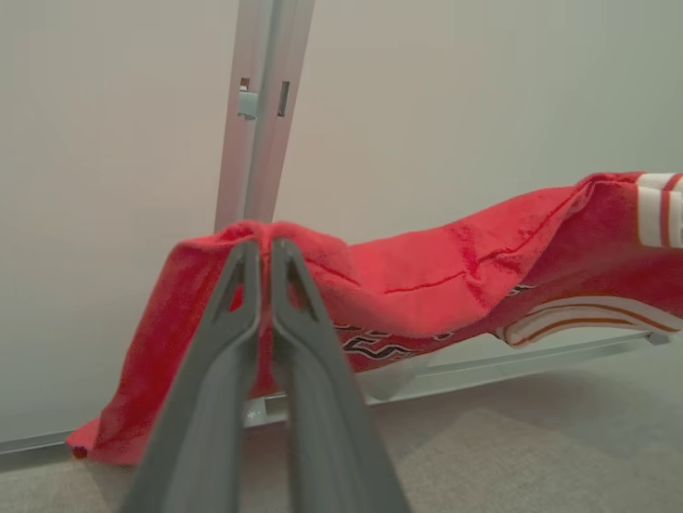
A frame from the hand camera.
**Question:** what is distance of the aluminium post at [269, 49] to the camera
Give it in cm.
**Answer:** Depth: 40 cm.

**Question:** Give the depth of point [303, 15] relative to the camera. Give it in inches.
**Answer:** Maybe 16 in.

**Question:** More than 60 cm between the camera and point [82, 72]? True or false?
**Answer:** false

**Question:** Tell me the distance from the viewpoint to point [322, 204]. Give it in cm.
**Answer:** I'd say 53 cm.

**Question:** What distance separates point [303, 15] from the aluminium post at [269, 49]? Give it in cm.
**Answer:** About 4 cm apart.

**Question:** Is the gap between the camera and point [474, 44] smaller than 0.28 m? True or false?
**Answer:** false

